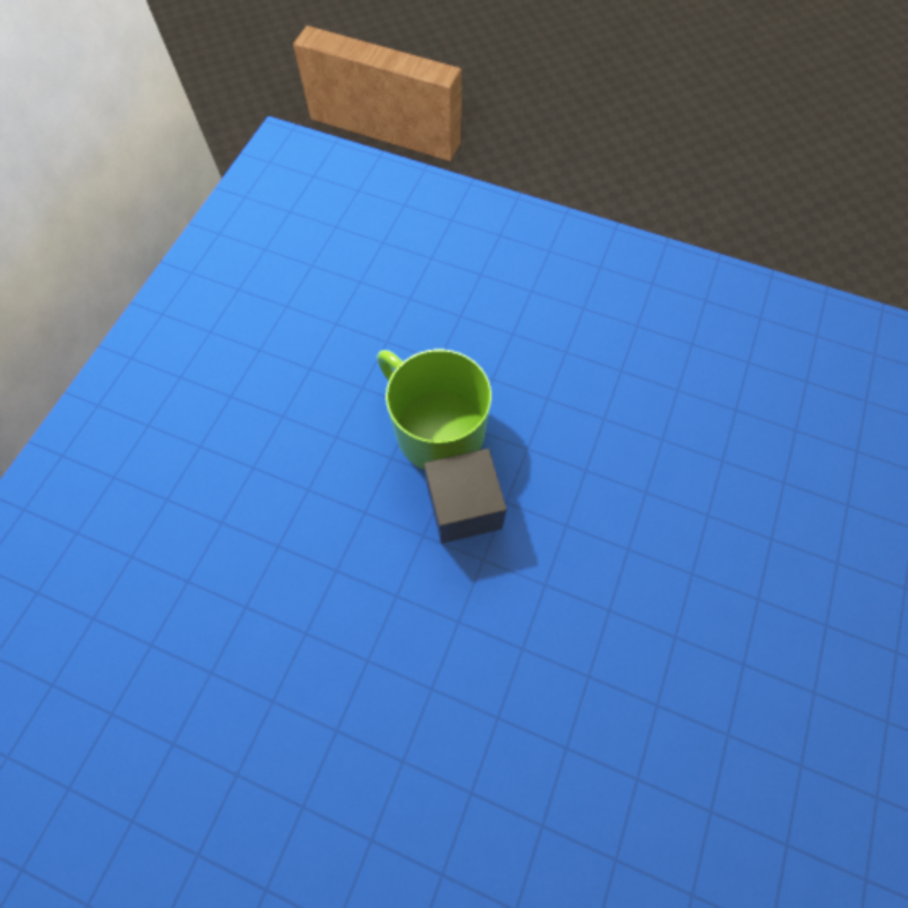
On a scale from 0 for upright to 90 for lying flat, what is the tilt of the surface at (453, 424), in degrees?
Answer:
90°.
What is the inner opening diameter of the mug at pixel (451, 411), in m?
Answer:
0.08 m.
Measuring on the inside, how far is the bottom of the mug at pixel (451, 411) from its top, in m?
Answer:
0.07 m.
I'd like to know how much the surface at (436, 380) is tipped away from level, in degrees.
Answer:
88°.
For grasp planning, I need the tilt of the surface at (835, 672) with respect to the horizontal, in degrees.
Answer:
0°.
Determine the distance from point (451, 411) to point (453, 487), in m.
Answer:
0.10 m.
